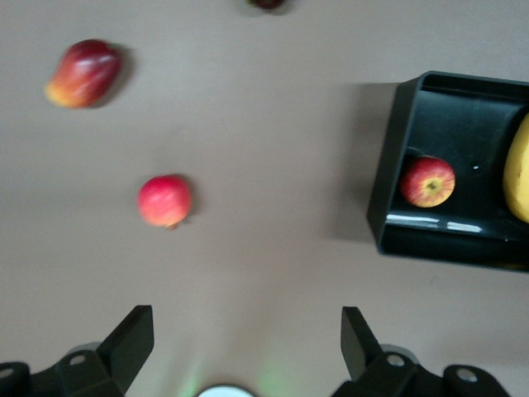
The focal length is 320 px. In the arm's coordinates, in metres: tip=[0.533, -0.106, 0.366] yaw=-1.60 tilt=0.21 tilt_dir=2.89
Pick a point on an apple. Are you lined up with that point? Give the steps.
Apple: pixel (426, 181)
Going straight down, the gripper lands at: (271, 174)
Offset right in the image ~ 0.220 m
Offset up in the image ~ 0.001 m
Image right, in the arm's axes = (cos(yaw), sin(yaw)) = (cos(-1.60), sin(-1.60)) = (-0.029, -1.000)
Image up, in the arm's axes = (-sin(yaw), cos(yaw)) = (1.000, -0.029)
Move = offset right * image right + offset up * image up = 0.220 * (-0.029, -1.000) + 0.001 * (1.000, -0.029) = (-0.005, -0.220) m
Target = tip + move = (0.533, -0.106) + (-0.005, -0.220) = (0.528, -0.326) m
Distance to move = sqrt((-0.005)**2 + (-0.220)**2) = 0.220 m
Lined up (within 0.02 m)? 0.220 >= 0.02, so no
